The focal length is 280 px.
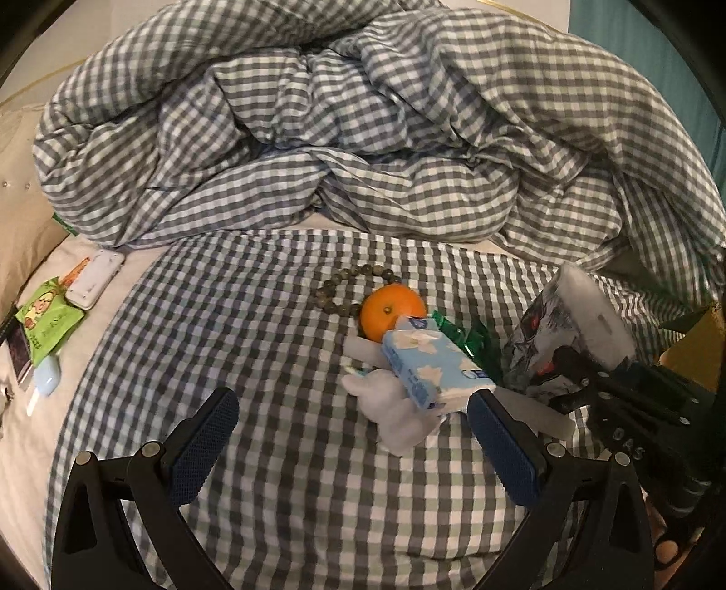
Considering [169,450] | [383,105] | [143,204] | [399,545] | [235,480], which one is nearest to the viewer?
[169,450]

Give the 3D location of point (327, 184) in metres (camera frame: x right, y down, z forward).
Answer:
(-0.030, -0.152, 0.312)

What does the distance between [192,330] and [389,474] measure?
0.220m

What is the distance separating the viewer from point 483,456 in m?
0.178

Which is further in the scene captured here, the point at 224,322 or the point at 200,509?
the point at 224,322

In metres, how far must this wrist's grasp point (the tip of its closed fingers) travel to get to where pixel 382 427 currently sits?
0.063

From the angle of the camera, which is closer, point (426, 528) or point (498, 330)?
point (426, 528)

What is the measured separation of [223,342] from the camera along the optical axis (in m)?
0.240

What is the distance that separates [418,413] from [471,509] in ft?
0.303

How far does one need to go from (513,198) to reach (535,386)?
9.63 inches

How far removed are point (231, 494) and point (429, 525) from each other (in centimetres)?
14.1

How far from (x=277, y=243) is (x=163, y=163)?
19.2cm

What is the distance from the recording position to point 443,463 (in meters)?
0.177

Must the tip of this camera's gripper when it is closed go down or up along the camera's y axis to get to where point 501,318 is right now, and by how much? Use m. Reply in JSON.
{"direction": "up", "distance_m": 0.027}

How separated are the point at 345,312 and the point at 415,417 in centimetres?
12.8

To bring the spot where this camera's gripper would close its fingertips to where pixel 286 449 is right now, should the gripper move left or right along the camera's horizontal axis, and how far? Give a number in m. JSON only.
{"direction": "left", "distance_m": 0.047}

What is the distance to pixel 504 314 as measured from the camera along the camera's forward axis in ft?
0.874

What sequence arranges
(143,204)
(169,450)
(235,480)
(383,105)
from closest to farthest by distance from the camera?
(169,450), (235,480), (383,105), (143,204)

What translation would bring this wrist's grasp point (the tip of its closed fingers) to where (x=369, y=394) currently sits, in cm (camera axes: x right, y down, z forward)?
(1.1, 2.0, 4.9)

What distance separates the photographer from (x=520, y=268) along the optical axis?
30.7 centimetres

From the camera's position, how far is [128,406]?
0.599 feet

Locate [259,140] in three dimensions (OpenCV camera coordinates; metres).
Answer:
(-0.126, -0.231, 0.312)

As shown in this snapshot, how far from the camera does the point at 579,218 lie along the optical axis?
26.4 cm

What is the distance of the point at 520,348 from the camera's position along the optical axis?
7.25 inches

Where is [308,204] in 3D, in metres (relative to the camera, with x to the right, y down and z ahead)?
(-0.056, -0.134, 0.334)

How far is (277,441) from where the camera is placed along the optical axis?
0.599ft

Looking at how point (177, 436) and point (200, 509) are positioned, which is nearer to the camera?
point (177, 436)
